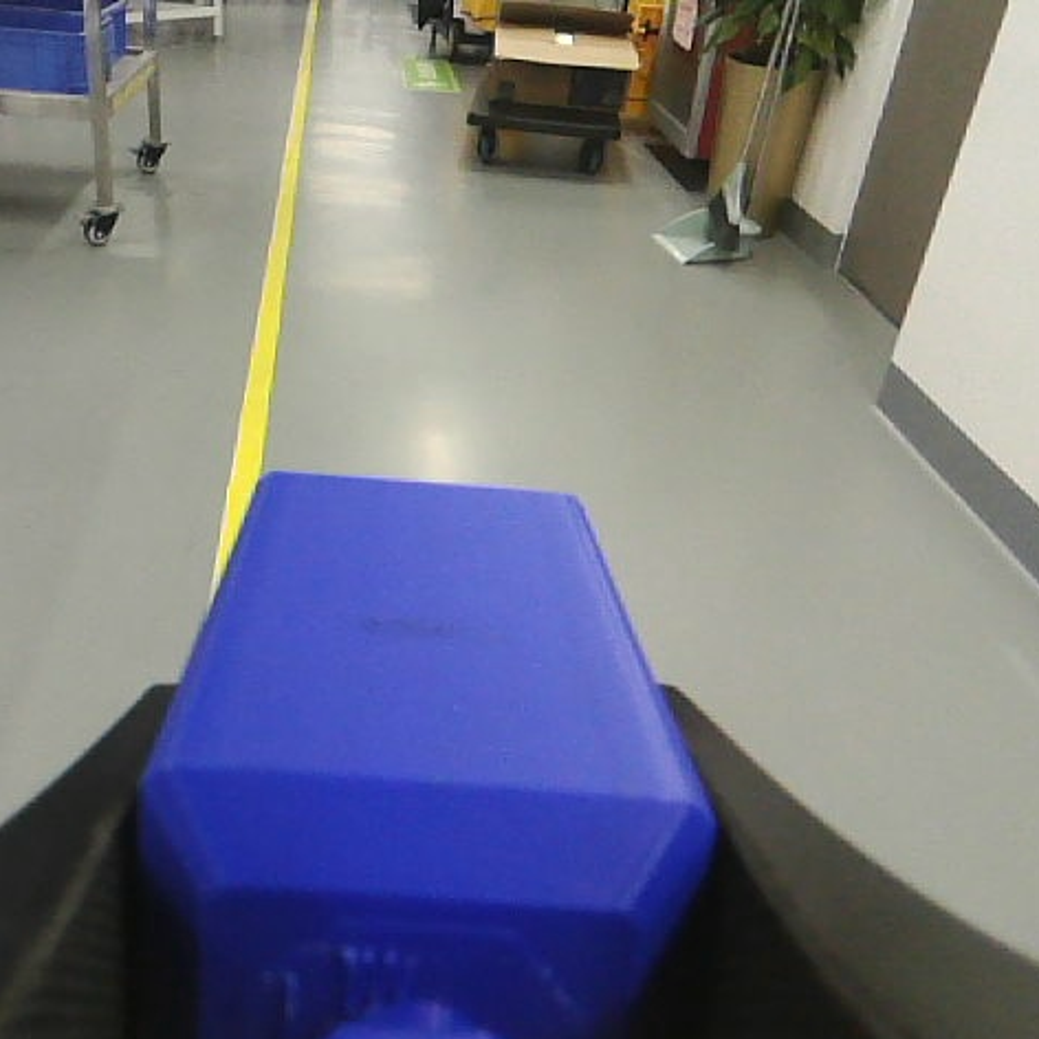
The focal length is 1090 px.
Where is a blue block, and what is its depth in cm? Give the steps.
Pixel: (421, 797)
Opposite edges: (150, 764), (692, 764)
Size in pixels = 692 - 150 = 542 px
Physical size: about 4.6 cm
Depth = focal length * physical size / size in pixels = 1090 * 4.6 / 542 = 9.3 cm
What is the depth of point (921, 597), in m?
1.95
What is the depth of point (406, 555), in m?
0.14
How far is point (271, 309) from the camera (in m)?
2.81
